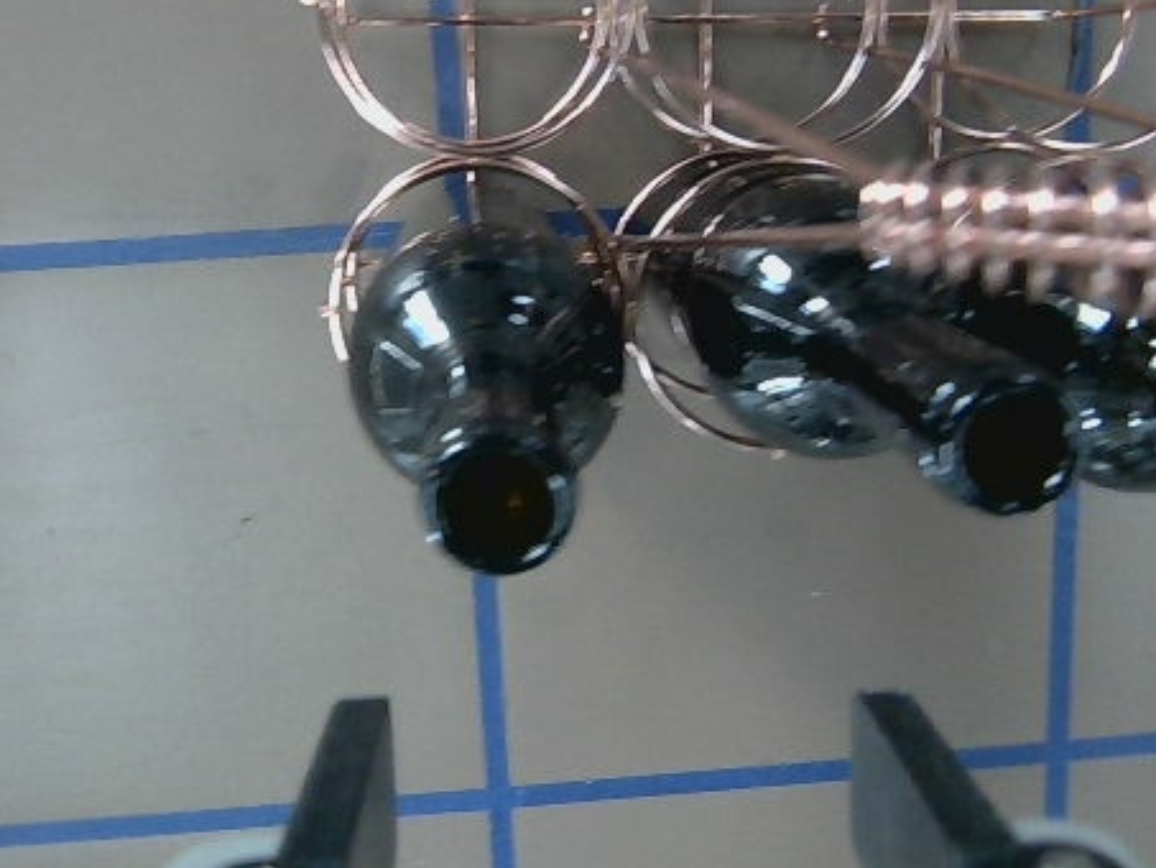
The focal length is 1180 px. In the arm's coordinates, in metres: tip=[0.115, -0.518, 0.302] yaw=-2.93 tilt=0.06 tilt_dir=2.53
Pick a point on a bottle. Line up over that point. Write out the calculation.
Bottle: pixel (483, 335)
Where the gripper would land: (535, 363)
Offset right in the picture ~ -0.018 m
Offset up in the picture ~ 0.039 m
Picture right, in the arm's axes = (cos(yaw), sin(yaw)) = (cos(-2.93), sin(-2.93)) = (-0.978, -0.210)
Picture up, in the arm's axes = (-sin(yaw), cos(yaw)) = (0.210, -0.978)
Move = offset right * picture right + offset up * picture up = -0.018 * (-0.978, -0.210) + 0.039 * (0.210, -0.978) = (0.026, -0.034) m
New position = tip + move = (0.115, -0.518) + (0.026, -0.034) = (0.141, -0.552) m
Length of the move = sqrt(0.026**2 + (-0.034)**2) = 0.043 m
Lined up before the move (within 0.02 m)? 0.043 >= 0.02, so no
